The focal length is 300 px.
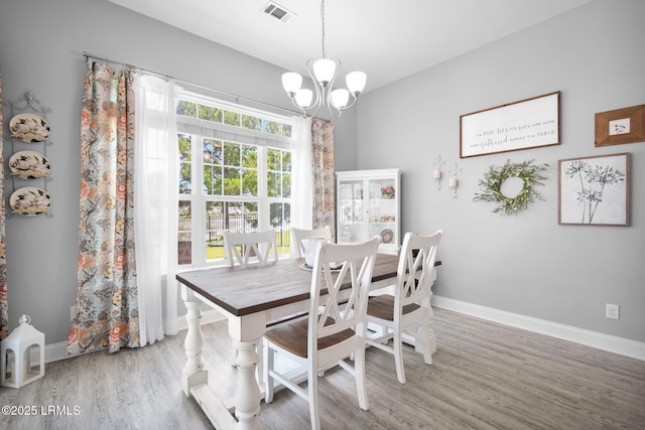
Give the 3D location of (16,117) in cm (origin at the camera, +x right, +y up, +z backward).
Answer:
(-218, 70, -214)

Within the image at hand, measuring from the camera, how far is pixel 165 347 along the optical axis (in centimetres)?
253

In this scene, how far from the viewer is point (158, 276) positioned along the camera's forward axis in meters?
2.68

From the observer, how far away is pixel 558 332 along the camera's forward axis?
109 inches

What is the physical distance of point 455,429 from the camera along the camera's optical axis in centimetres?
158

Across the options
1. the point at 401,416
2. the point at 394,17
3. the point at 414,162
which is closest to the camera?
the point at 401,416

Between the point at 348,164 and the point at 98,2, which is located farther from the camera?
the point at 348,164

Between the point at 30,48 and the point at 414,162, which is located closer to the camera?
the point at 30,48

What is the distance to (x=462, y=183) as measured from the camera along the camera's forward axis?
3.44 m

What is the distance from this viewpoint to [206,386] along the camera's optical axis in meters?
1.87

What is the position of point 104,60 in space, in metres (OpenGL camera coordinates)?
(-1.80, 1.27, -2.47)

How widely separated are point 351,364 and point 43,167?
2.72m

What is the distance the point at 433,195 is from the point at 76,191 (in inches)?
141

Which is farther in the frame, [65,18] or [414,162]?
[414,162]

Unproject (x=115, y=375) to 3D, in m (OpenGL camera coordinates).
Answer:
(-1.44, -1.12, -2.10)

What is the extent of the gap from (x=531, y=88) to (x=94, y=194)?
4.04 m

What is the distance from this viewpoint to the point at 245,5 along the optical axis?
8.46ft

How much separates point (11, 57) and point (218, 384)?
273 cm

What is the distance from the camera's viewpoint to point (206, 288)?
163cm

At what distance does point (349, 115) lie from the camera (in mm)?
4539

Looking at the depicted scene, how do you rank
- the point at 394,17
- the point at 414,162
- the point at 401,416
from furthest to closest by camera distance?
the point at 414,162 > the point at 394,17 > the point at 401,416

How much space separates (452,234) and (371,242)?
7.53 ft

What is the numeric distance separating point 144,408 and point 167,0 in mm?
3039
